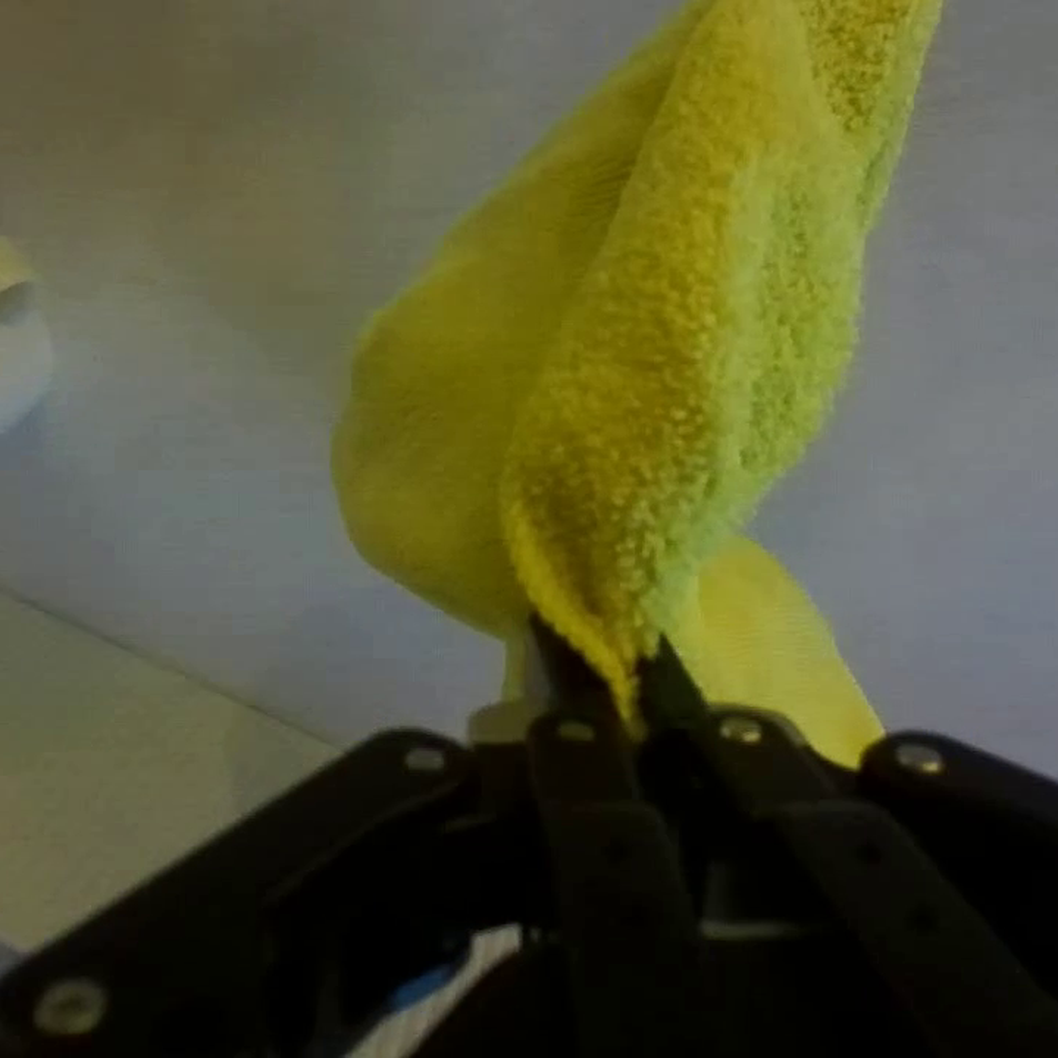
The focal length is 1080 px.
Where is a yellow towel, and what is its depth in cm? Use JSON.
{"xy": [603, 365], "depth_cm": 14.4}
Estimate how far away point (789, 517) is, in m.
0.373
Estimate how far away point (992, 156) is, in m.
0.317
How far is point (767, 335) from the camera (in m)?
0.146
